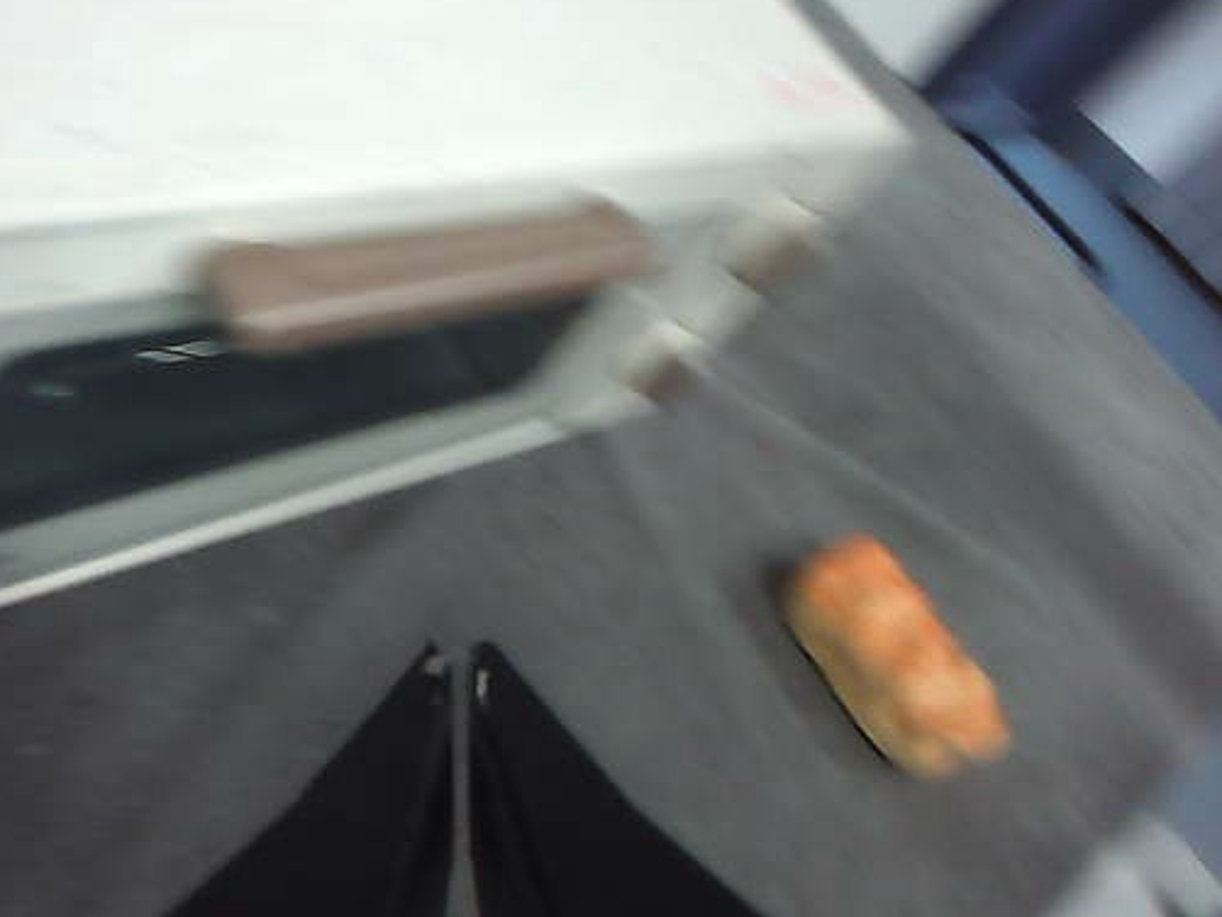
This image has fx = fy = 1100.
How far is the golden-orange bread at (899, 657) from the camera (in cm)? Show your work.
Physical span ≈ 5.8 cm
Edges: (840, 702), (945, 623)
Span in the image = sqrt((945 - 840)^2 + (702 - 623)^2) = 131 px
Distance = focal length * physical span / span in the image = 1100 * 5.8 / 131 = 48.7 cm
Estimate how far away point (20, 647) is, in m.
0.37
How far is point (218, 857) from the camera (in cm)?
35.5
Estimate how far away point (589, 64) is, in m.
0.33
